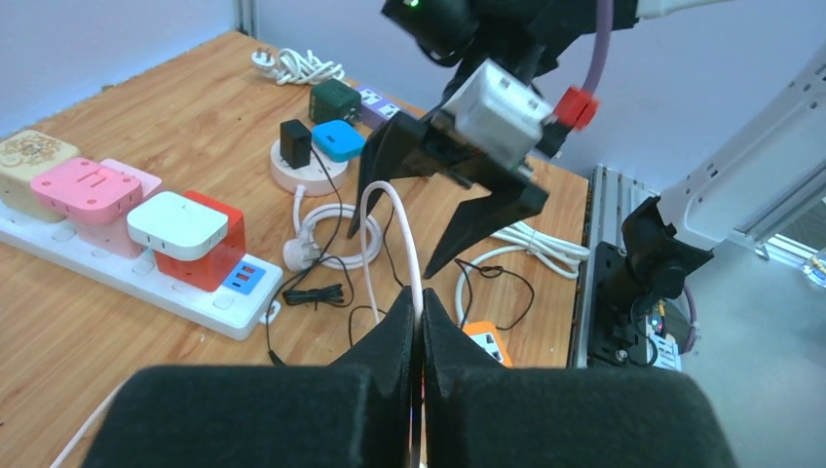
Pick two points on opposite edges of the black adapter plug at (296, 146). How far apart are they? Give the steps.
Real size: about 5.8 cm
Opposite edges: (296, 120), (296, 168)
Size in the image = 168 - 120 = 48 px
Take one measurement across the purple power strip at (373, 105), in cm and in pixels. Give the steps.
Real size: about 5.3 cm
Opposite edges: (363, 122), (381, 95)
Size in the image = sqrt((381 - 363)^2 + (122 - 95)^2) = 32 px
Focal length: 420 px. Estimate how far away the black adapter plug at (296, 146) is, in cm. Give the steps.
Distance from the camera = focal length * real size / size in the image = 420 * 5.8 / 48 = 50.8 cm
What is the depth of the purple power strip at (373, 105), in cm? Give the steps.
Distance from the camera = focal length * real size / size in the image = 420 * 5.3 / 32 = 69.6 cm
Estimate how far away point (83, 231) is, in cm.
38.5
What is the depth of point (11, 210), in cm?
39.9
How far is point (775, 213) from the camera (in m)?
0.683
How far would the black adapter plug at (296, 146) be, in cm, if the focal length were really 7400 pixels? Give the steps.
Distance from the camera = focal length * real size / size in the image = 7400 * 5.8 / 48 = 894.2 cm
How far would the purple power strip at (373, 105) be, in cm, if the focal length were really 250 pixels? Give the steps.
Distance from the camera = focal length * real size / size in the image = 250 * 5.3 / 32 = 41.4 cm
